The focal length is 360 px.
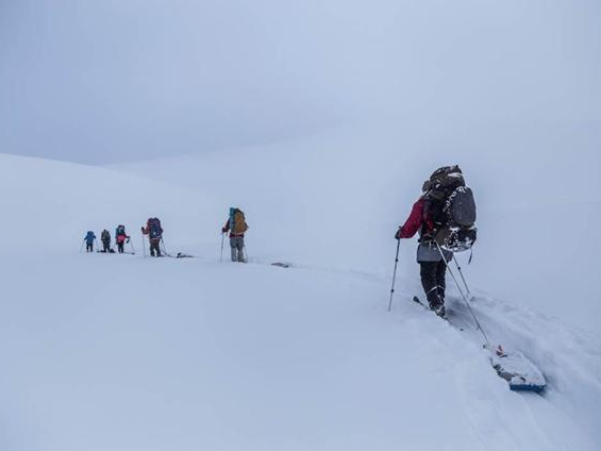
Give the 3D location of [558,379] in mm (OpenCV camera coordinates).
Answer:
(2621, 1563, 3716)

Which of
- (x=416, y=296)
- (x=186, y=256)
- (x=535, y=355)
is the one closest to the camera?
(x=535, y=355)

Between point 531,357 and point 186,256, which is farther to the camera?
point 186,256

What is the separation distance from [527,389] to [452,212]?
7.85ft

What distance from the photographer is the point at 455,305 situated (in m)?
6.27

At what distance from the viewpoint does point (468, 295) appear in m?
6.53

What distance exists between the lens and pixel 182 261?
11963 millimetres

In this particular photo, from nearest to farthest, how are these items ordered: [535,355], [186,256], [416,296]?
1. [535,355]
2. [416,296]
3. [186,256]

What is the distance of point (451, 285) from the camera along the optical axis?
7.61m

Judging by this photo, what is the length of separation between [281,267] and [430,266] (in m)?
4.89

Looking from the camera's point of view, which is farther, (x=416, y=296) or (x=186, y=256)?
(x=186, y=256)

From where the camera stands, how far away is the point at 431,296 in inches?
225

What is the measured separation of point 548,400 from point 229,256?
42.2 feet

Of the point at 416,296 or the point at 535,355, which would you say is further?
the point at 416,296

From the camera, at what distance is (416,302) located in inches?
249

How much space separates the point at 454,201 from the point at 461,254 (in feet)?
20.1

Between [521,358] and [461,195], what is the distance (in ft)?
7.20

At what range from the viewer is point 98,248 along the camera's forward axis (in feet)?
70.6

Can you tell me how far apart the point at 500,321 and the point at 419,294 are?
6.80 ft

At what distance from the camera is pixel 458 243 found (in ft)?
17.5

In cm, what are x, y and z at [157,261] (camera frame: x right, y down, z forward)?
(-473, 119, 1199)

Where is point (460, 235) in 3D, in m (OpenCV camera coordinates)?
(2.32, 0.15, 5.33)

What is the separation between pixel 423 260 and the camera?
18.7 feet
